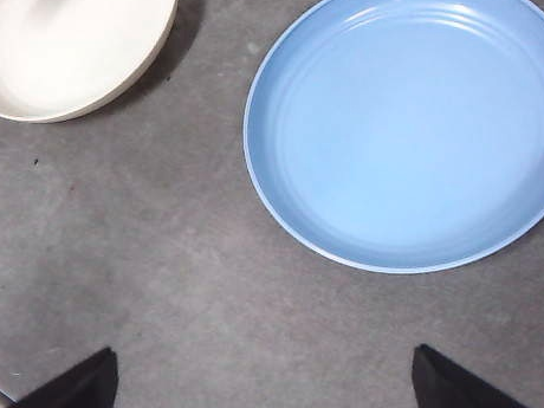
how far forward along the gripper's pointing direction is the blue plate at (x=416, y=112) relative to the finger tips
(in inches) 9.6 inches.
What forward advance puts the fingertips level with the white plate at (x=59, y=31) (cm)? 36.9 centimeters.
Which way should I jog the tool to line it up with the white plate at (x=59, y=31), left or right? Left.
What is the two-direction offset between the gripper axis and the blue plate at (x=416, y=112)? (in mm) 97 millimeters right and 22 millimeters up.
